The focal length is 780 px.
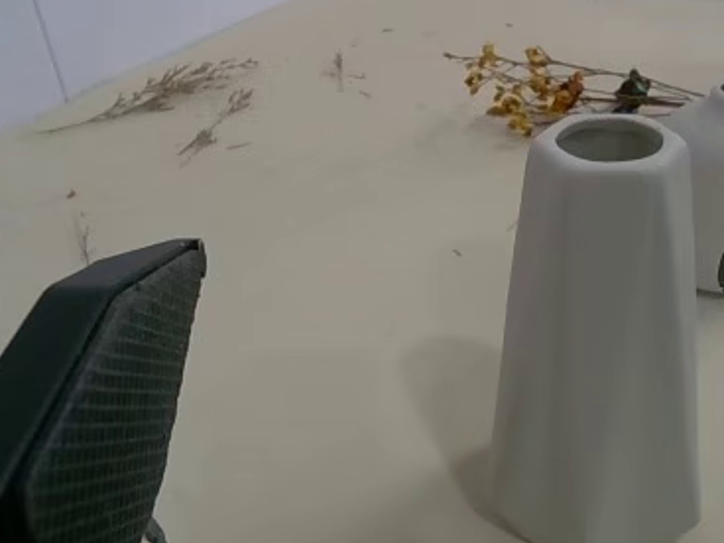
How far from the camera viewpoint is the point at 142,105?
2.075 feet

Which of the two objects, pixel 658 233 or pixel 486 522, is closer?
pixel 658 233

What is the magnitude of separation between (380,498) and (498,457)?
5.4cm

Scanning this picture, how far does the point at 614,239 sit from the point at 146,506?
0.134m

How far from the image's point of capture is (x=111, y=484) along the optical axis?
2.94 inches

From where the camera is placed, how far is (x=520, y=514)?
0.774 feet

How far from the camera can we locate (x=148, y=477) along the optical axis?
86 millimetres

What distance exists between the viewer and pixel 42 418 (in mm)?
64

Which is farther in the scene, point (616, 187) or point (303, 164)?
point (303, 164)

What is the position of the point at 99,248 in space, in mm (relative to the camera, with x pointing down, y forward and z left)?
(-13, 449, 147)

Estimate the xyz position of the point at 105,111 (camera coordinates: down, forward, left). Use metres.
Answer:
(-0.130, 0.633, 0.206)

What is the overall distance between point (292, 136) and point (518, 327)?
0.363 m

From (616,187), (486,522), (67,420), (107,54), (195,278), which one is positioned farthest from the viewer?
(107,54)

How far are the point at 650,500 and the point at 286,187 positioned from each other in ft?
1.047

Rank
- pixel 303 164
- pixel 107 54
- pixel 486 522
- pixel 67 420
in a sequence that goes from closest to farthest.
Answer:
1. pixel 67 420
2. pixel 486 522
3. pixel 303 164
4. pixel 107 54

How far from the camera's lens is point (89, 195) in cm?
50.8

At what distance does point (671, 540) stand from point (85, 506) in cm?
22.2

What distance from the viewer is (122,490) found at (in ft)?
0.255

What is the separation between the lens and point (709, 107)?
1.022 feet

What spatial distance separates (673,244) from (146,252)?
0.138 metres

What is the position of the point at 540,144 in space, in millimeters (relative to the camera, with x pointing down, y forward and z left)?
(-33, 196, -46)

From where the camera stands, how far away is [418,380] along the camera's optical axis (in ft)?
1.053

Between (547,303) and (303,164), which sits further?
(303,164)
